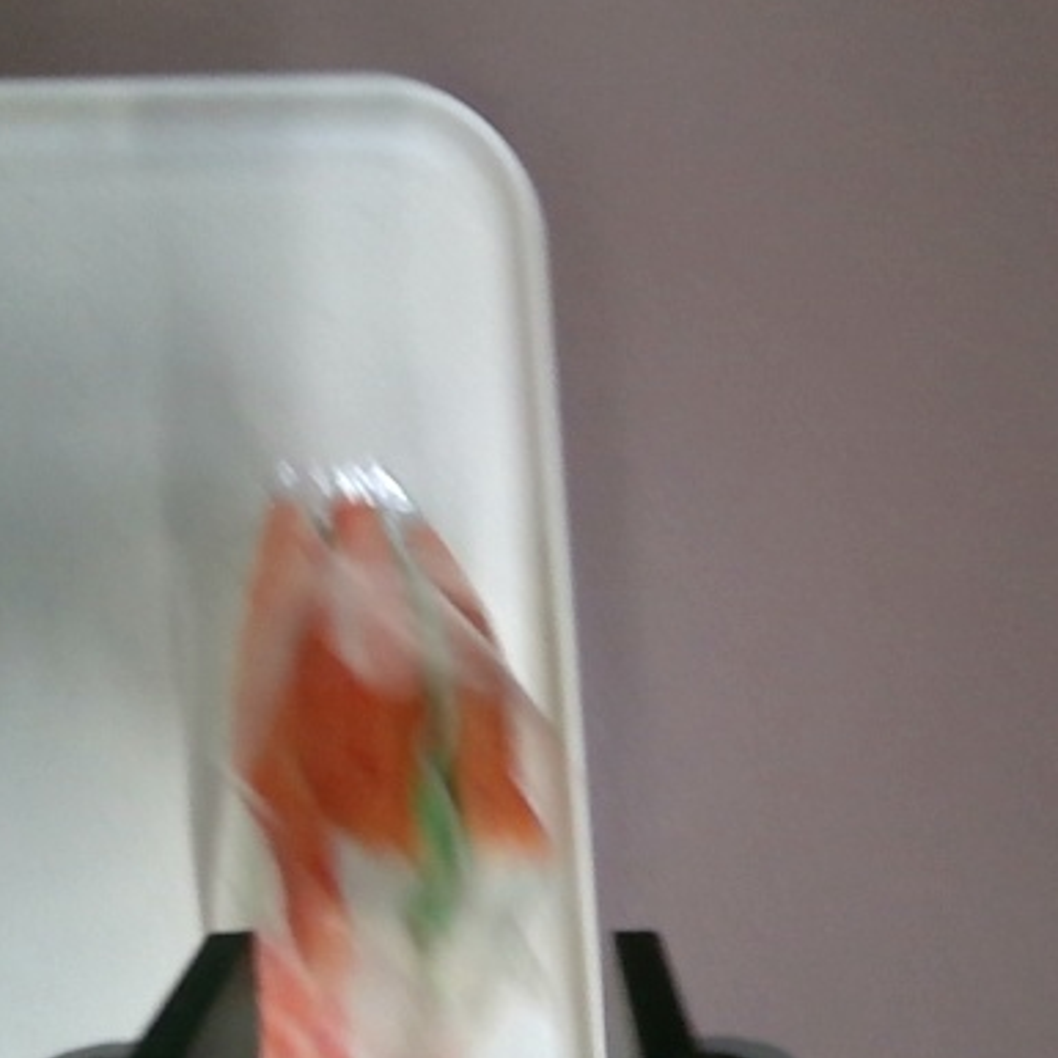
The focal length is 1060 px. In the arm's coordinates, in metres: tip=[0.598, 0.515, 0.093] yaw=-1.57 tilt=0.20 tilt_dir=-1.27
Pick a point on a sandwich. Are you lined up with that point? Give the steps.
Sandwich: pixel (372, 776)
Spot straight below the gripper: (413, 883)
Error right in the picture ~ -0.007 m
Error up in the picture ~ 0.021 m
Picture right, in the arm's axes = (cos(yaw), sin(yaw)) = (cos(-1.57), sin(-1.57)) = (0.001, -1.000)
Picture up, in the arm's axes = (-sin(yaw), cos(yaw)) = (1.000, 0.001)
Move = error right * picture right + error up * picture up = -0.007 * (0.001, -1.000) + 0.021 * (1.000, 0.001) = (0.021, 0.007) m
Target = tip + move = (0.598, 0.515) + (0.021, 0.007) = (0.619, 0.522) m
Distance to move = sqrt(0.021**2 + 0.007**2) = 0.022 m
Lined up (within 0.02 m)? 0.022 >= 0.02, so no
